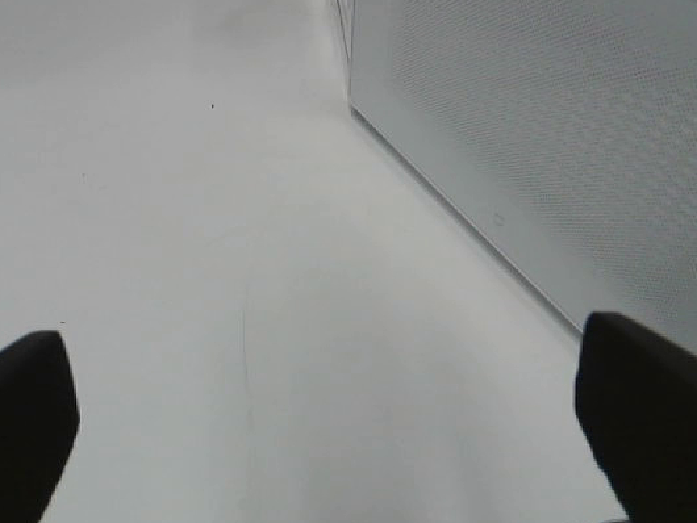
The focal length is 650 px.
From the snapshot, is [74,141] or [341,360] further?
[74,141]

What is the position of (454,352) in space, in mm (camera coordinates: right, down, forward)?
(64, 56, 399)

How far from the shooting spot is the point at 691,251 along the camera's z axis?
0.32m

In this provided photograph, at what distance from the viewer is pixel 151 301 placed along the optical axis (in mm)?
416

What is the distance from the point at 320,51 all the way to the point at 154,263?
0.28 m

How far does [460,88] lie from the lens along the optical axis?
41.4 centimetres

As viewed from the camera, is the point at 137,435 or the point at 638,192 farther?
the point at 137,435

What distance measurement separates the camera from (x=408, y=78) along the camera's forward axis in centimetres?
45.8

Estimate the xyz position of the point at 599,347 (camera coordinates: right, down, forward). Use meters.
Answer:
(0.044, 0.015, 0.116)

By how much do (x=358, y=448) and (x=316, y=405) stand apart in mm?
35

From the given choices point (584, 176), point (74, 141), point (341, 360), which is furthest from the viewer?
point (74, 141)

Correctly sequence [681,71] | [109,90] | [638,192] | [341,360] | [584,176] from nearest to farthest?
[681,71]
[638,192]
[584,176]
[341,360]
[109,90]

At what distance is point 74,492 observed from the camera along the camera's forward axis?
33.7cm

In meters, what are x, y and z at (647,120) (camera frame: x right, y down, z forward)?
(0.138, -0.066, 0.307)

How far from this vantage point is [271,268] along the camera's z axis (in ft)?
1.43

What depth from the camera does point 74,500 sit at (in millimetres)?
334

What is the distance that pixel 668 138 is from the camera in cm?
30.1

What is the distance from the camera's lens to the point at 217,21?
633mm

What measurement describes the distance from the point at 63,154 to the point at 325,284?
0.24m

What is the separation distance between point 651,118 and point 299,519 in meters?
0.26

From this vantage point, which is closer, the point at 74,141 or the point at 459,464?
the point at 459,464

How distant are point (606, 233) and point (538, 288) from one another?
7.9 cm
